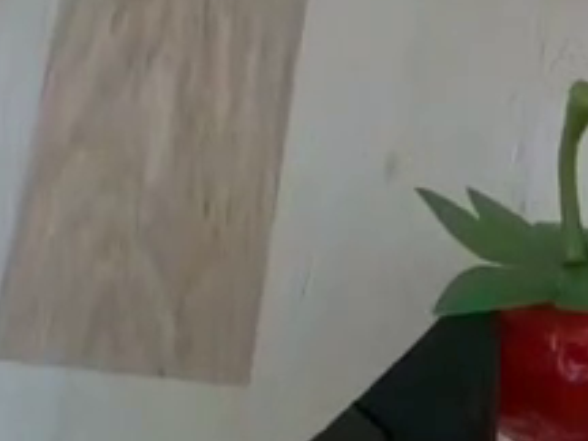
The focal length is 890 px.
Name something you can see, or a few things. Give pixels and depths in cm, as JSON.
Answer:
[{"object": "red toy strawberry", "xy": [581, 382], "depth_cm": 9.5}]

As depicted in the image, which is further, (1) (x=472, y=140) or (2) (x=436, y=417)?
(1) (x=472, y=140)

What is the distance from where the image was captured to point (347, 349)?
153 mm

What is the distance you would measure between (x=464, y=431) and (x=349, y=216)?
0.290 ft

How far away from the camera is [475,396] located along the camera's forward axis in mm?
76

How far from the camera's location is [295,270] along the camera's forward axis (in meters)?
0.158

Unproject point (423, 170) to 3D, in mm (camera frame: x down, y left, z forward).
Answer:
(-9, -23, 155)

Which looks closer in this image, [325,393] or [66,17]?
[325,393]

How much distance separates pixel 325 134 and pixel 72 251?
0.049 m

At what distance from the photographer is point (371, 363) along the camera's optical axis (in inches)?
5.99

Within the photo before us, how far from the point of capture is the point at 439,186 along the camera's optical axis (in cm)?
15.4

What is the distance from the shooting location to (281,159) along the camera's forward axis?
0.161m

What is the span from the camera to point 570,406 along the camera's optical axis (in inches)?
3.80

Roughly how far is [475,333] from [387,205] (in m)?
0.066

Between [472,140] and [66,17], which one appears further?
[66,17]

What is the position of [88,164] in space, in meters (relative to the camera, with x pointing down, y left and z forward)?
(-0.010, 0.035, 0.170)

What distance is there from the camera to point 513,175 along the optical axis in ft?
0.493

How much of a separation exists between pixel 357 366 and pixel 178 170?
0.156ft
